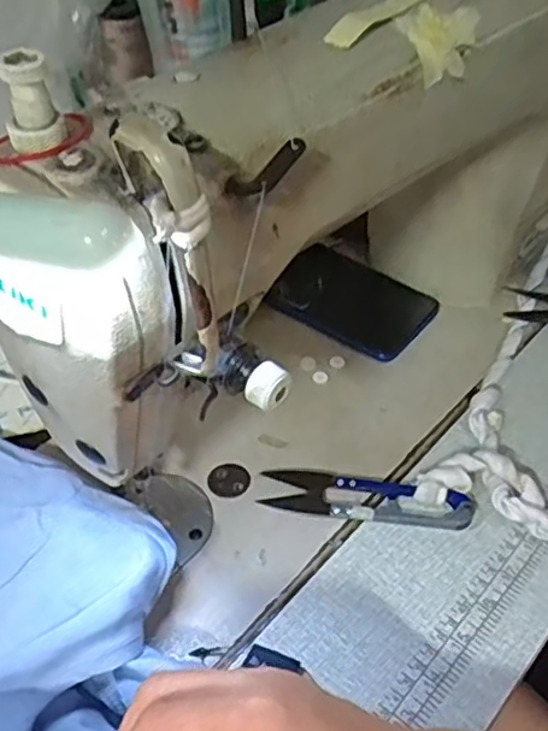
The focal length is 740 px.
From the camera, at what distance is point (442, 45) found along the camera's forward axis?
1.136 ft

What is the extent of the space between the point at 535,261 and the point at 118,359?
0.398 m

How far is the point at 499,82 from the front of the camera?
0.394m

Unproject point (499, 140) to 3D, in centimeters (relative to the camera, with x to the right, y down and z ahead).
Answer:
(13.0, -12.9, 43.8)

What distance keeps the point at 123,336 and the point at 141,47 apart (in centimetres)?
43.7

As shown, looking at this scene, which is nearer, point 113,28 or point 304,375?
point 304,375

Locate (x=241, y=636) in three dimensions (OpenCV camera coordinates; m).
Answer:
(-0.016, 0.136, 0.365)

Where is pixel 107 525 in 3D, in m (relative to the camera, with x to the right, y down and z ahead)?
(-0.084, 0.081, 0.372)

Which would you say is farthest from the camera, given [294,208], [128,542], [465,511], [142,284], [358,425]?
[358,425]

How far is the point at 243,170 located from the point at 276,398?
0.304 ft

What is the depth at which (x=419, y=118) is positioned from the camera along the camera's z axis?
1.136ft

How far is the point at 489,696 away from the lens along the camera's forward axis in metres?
0.341

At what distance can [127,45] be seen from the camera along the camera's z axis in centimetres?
62.2

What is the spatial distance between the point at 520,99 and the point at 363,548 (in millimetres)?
267

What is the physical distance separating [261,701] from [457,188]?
1.122 ft

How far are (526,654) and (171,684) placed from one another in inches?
7.49

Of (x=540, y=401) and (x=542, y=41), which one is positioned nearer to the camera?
(x=542, y=41)

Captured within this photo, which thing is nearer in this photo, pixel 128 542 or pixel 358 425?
pixel 128 542

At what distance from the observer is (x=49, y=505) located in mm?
389

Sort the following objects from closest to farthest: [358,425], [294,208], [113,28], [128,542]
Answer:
[294,208], [128,542], [358,425], [113,28]

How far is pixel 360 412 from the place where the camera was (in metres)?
0.475

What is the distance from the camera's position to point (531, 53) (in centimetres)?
41.4

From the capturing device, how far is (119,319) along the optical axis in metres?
0.258
